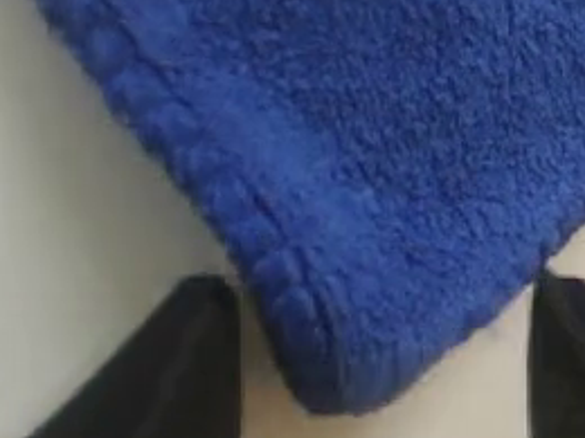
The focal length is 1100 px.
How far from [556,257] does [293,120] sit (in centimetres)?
4.9

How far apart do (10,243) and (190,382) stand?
0.027 m

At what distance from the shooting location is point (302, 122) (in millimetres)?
124

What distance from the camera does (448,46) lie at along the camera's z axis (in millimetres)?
131

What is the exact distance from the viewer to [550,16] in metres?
0.138

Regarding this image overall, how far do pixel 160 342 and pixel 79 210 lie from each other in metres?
0.021

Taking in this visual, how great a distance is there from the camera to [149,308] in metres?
0.123

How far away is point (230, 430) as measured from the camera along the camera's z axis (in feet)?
0.386

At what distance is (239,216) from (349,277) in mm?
17

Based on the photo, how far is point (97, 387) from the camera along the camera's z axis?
9.6cm

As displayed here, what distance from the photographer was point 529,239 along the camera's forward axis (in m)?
0.142

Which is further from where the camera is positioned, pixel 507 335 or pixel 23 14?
pixel 507 335

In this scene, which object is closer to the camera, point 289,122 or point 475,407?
point 289,122

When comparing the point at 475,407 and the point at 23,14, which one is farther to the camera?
the point at 475,407

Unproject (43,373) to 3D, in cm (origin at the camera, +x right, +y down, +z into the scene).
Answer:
(-2.5, 1.5, 11.9)

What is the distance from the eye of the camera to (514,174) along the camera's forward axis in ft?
0.460

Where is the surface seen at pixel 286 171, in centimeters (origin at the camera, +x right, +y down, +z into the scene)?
(-0.1, -0.5, 12.2)

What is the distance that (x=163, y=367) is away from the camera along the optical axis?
0.322 ft

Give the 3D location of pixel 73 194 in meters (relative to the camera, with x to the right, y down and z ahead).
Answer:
(-0.022, -0.003, 0.116)
